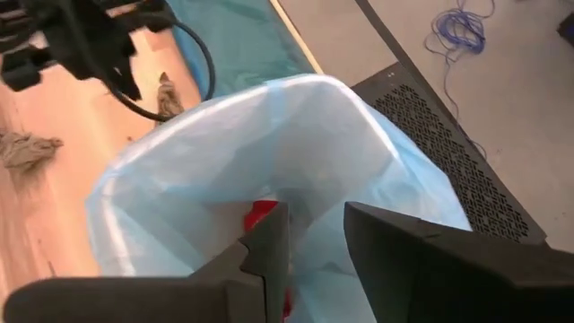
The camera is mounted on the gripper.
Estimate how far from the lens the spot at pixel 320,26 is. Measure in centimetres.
Its depth is about 159.4 centimetres.
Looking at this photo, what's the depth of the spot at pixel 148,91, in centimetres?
The camera is 50.5 centimetres from the spot at pixel 148,91.
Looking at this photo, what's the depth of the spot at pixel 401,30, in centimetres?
Depth: 166.3 centimetres.
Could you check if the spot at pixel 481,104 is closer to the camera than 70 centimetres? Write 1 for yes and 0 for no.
0
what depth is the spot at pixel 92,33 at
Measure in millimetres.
About 281 millimetres.
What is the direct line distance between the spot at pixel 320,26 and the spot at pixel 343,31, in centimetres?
Roughly 12.8 centimetres in a straight line.
